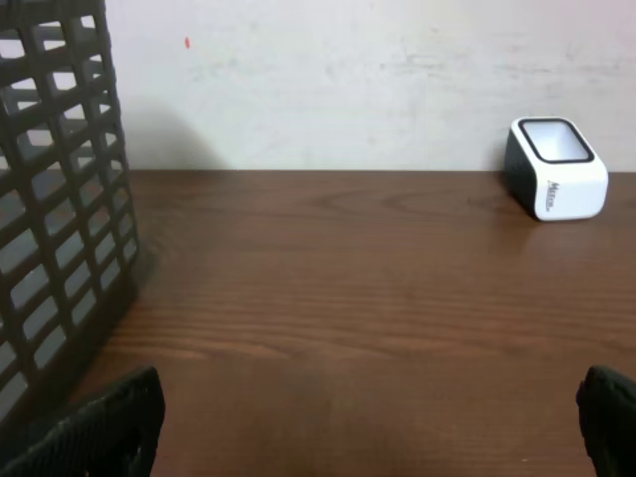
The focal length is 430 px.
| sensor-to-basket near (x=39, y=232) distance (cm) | 23.0 |
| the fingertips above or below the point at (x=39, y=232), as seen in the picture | below |
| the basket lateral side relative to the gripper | left |
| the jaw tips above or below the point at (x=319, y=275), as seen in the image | below |
